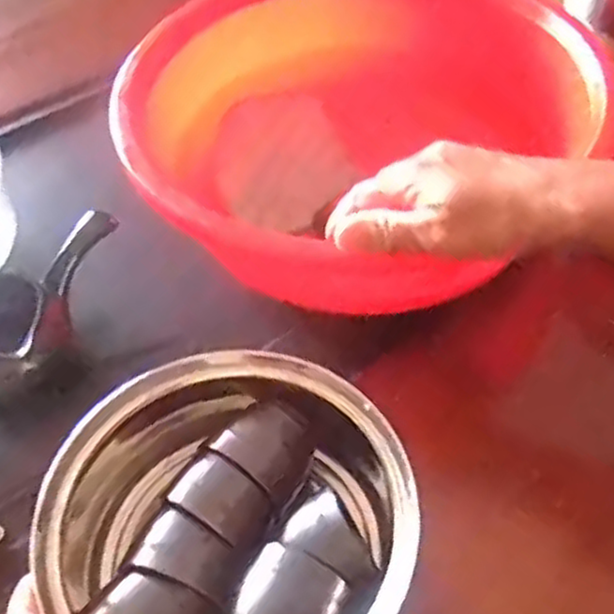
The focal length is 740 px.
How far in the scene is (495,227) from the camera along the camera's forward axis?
365mm

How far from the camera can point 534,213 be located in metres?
0.357

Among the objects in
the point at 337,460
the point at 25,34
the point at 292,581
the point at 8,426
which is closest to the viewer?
the point at 292,581

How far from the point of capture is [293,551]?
1.073ft

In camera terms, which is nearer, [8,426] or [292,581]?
[292,581]

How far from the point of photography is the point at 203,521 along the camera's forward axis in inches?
13.28

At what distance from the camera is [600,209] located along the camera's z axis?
1.128 feet

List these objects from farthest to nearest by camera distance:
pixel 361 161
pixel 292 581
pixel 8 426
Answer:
pixel 361 161
pixel 8 426
pixel 292 581

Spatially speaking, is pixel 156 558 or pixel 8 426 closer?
pixel 156 558

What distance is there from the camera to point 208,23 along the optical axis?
636mm

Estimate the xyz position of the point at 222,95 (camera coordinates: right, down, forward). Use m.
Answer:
(-0.069, -0.173, 0.609)

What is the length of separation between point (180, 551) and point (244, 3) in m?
0.474

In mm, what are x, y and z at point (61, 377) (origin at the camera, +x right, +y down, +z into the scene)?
(-161, 46, 497)

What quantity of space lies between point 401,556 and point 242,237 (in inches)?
7.82

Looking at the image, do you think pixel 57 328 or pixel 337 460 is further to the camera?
pixel 57 328

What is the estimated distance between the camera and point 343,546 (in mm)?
328

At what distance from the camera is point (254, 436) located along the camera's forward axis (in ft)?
1.193

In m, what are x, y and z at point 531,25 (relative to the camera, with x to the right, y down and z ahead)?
(0.168, -0.211, 0.547)

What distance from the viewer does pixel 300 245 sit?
42.0cm

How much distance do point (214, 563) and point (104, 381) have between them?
218mm

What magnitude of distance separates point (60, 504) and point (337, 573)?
0.128m

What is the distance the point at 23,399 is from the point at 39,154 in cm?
26.4

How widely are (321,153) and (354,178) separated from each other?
39 mm
